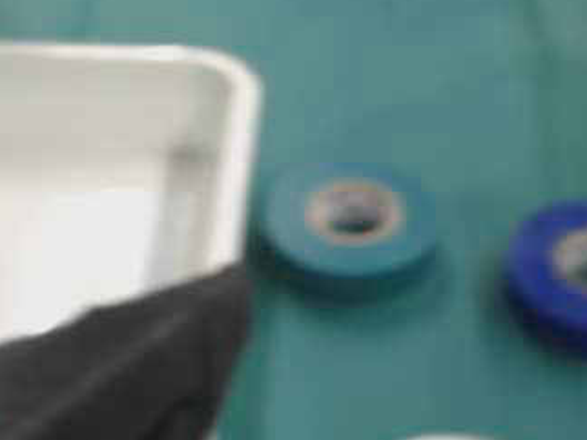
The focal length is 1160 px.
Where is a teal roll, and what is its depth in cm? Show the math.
Pixel: (350, 230)
Endpoints: (263, 230), (436, 230)
Size in pixels = 436 - 263 = 173 px
Real size ~ 7.1 cm
Depth = focal length * real size / size in pixels = 1160 * 7.1 / 173 = 47.6 cm
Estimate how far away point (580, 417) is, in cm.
43.2
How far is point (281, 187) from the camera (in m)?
0.495
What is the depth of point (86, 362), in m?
0.116
